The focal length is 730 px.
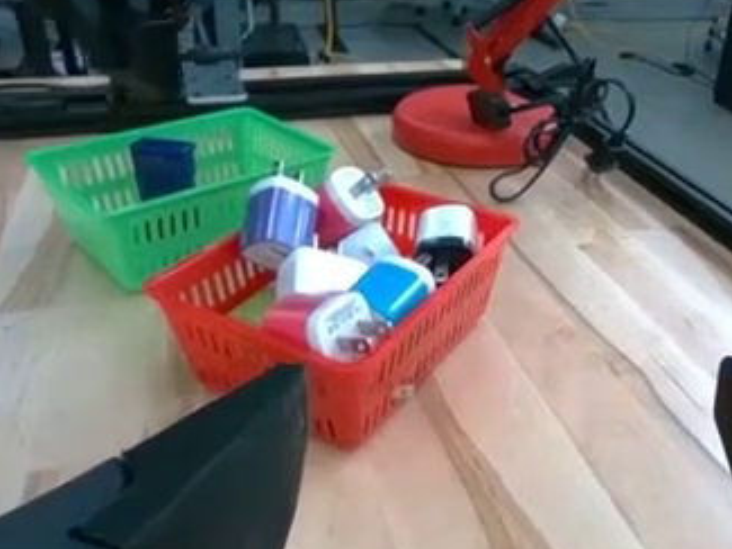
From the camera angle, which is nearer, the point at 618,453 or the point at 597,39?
the point at 618,453

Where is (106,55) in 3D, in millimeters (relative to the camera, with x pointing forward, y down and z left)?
(373, -106, 123)

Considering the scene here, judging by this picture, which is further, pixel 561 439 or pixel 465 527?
pixel 561 439

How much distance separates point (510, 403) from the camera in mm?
338

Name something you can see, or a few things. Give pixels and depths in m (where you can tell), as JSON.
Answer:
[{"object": "green bin", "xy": [106, 210]}, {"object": "blue block", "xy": [163, 163], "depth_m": 0.457}]

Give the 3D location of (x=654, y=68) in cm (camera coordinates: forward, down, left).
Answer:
(398.1, -116.9, -163.0)

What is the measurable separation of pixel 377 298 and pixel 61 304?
20.6 cm

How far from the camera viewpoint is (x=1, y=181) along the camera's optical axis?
574 mm

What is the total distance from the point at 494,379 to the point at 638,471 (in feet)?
0.275

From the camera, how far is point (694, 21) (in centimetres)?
479.8

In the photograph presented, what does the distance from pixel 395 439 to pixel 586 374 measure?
0.104 metres

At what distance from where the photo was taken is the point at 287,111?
690mm

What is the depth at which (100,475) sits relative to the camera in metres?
0.076

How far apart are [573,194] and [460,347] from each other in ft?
0.717

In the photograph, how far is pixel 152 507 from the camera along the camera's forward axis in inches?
2.68

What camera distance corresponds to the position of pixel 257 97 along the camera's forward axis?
69.3cm

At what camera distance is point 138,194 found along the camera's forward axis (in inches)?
18.72
